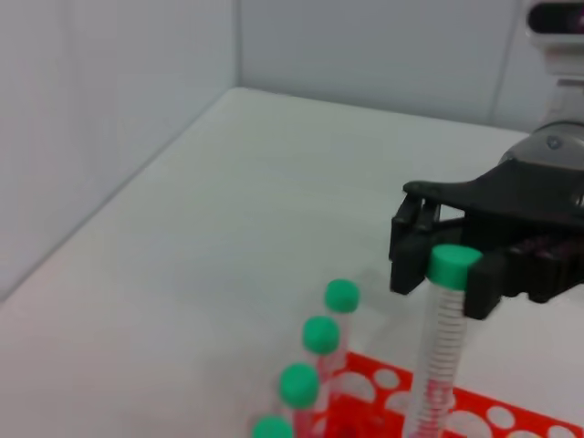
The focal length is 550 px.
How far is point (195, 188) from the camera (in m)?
0.629
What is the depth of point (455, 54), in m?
0.776
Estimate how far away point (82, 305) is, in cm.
47.3
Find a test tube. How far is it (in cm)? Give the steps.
Location: (298, 379)
Endpoints: (281, 400), (316, 400)
Apparent size = 316 − 281 = 35 px
Real size ≈ 1.8 cm
Depth = focal length × real size ÷ apparent size = 550 × 1.8 ÷ 35 = 28.3 cm
